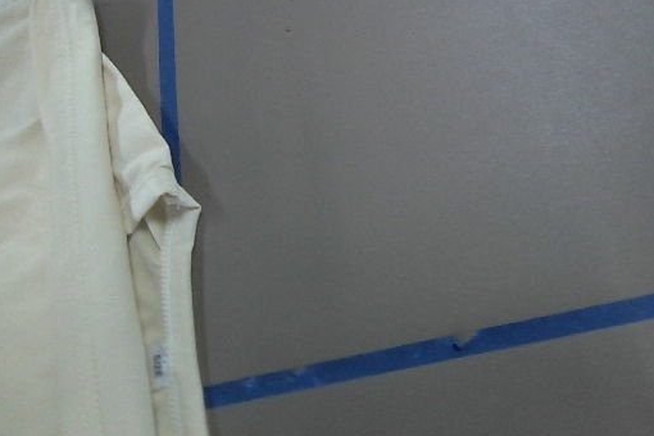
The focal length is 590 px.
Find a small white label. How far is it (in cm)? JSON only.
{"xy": [159, 363], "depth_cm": 27.8}
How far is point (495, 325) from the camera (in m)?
0.261
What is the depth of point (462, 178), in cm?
29.0
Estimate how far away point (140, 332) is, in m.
0.285
